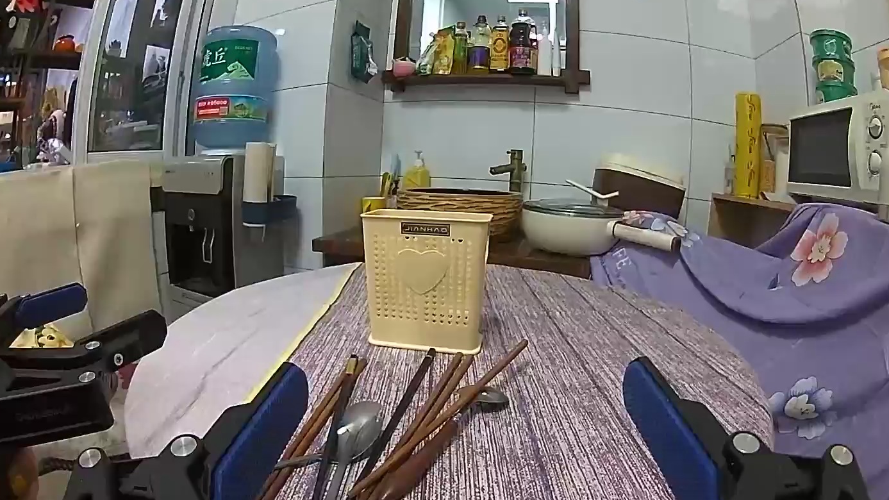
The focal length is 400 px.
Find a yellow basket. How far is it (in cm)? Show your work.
Pixel: (422, 259)
Edge pixels: (366, 278), (484, 284)
Apparent size = √((484 - 366)² + (284 - 278)²) = 118 px
Actual size ≈ 13.2 cm
Depth = focal length · actual size / apparent size = 400 · 13.2 / 118 = 44.7 cm
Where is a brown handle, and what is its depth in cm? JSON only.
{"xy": [411, 473], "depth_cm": 23.1}
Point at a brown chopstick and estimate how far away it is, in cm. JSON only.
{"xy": [472, 392], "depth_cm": 31.9}
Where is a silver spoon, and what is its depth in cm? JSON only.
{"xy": [362, 421], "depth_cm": 27.3}
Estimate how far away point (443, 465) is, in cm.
25.4
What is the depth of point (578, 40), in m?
1.24
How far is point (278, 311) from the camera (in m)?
0.53
